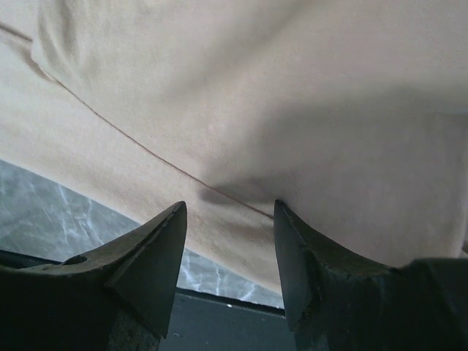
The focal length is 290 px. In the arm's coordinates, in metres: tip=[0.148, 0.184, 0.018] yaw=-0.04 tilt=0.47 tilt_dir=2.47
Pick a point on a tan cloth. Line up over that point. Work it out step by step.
Tan cloth: pixel (231, 106)
Spot straight below the gripper: (238, 195)
Offset right in the image ≈ -0.006 m
Offset up in the image ≈ 0.049 m
Image right, in the arm's axes = (cos(yaw), sin(yaw)) = (cos(-0.04), sin(-0.04)) = (0.999, -0.040)
Image up, in the arm's axes = (-sin(yaw), cos(yaw)) = (0.040, 0.999)
Move = offset right × image right + offset up × image up = -0.006 × (0.999, -0.040) + 0.049 × (0.040, 0.999) = (-0.004, 0.049) m
Goal = tip + move = (0.148, 0.184) + (-0.004, 0.049) = (0.144, 0.233) m
Distance to move = √((-0.004)² + 0.049²) = 0.049 m
Lined up before the move (within 0.02 m)? 0.049 ≥ 0.02, so no
